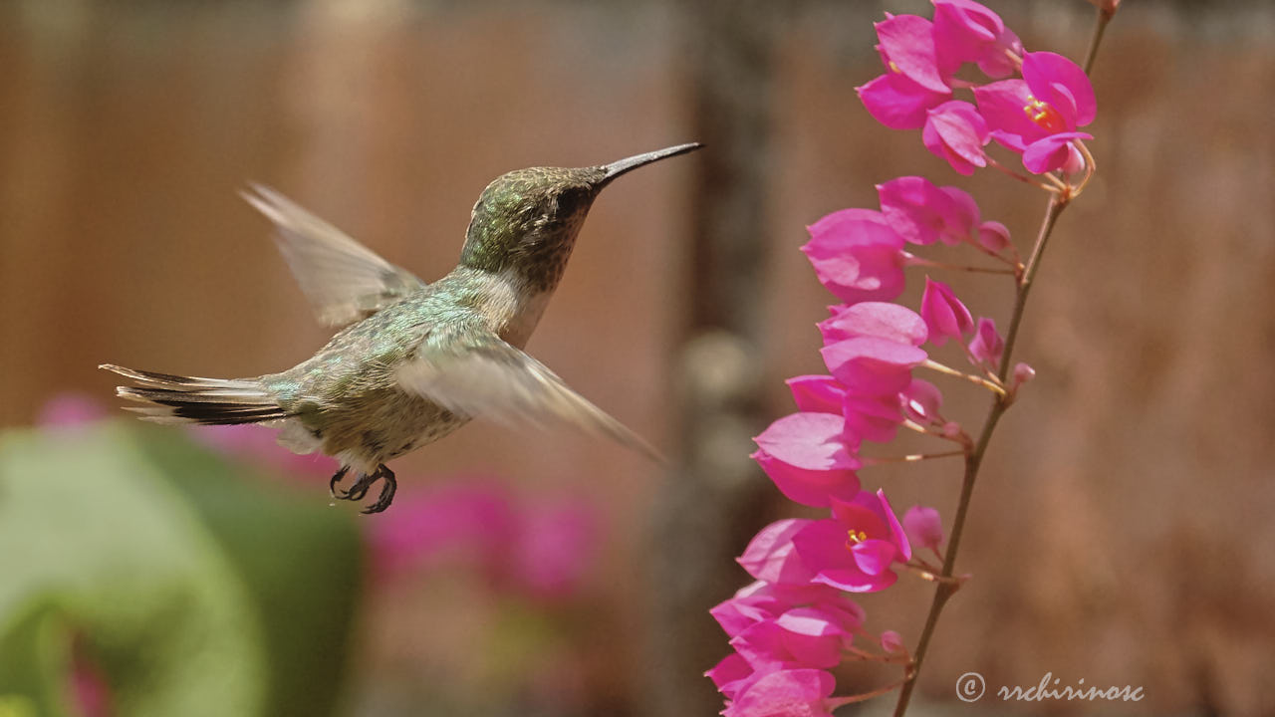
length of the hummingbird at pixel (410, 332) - 8 centimetres
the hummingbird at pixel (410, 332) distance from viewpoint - 25 centimetres
